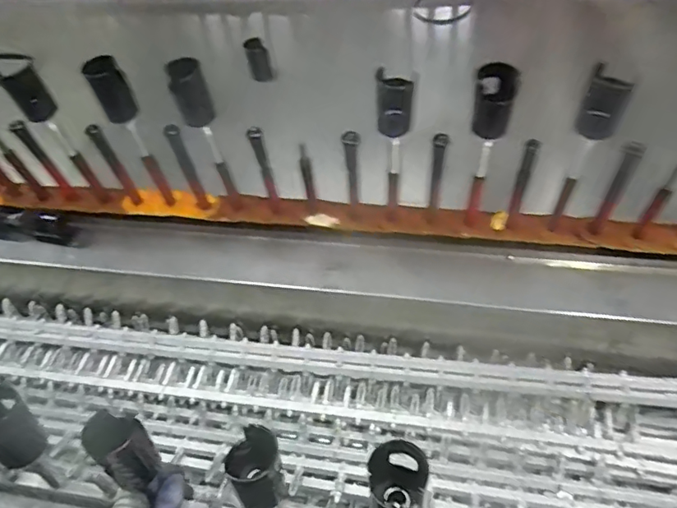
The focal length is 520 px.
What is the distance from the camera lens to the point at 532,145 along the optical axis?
0.565 metres

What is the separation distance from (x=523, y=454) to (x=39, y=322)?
73.0cm

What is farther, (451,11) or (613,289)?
(451,11)

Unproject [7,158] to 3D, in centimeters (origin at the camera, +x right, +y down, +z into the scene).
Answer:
(-47.5, -13.7, 74.9)

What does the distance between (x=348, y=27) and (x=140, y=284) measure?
73.1cm

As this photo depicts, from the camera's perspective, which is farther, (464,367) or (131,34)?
(131,34)

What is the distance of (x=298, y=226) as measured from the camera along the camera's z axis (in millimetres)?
732

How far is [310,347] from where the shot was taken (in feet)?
2.450

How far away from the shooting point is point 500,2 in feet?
3.460

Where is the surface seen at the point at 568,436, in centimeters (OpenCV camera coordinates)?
(29.0, 22.9, 65.7)

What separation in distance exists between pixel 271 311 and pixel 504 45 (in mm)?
756

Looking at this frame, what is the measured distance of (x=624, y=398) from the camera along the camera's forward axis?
65.8 cm

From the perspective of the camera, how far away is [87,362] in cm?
78.5

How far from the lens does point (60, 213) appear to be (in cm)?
76.1

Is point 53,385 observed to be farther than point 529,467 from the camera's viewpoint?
Yes

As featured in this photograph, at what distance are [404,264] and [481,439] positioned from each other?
246 mm

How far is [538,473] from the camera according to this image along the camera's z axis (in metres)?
0.654

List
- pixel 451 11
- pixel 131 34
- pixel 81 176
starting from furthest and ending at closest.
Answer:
pixel 131 34, pixel 451 11, pixel 81 176

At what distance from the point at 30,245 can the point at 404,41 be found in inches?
32.60

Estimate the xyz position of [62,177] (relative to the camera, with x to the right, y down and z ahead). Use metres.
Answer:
(-0.410, -0.113, 0.777)

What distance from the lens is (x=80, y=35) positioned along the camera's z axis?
128.3 centimetres

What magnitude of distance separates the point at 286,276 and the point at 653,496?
536 mm

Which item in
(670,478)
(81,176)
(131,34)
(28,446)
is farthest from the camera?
(131,34)
